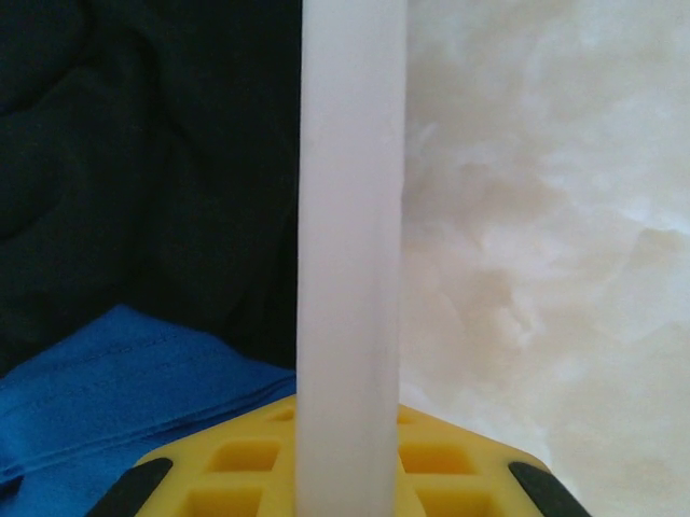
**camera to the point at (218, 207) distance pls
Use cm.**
About 14.9 centimeters.

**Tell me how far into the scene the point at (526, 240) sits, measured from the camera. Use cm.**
About 14.0 centimeters.

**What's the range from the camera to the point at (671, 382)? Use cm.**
About 12.6 centimeters.

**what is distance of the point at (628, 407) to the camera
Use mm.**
About 130 millimeters.

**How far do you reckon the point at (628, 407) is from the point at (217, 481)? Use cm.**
About 12.9 centimeters.

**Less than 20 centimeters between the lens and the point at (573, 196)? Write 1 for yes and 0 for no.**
1

